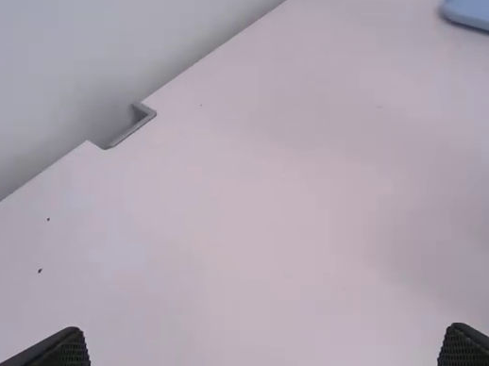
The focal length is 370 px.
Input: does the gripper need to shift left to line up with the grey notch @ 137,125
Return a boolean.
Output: true
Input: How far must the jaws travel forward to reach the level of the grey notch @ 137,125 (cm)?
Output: 29.5 centimeters
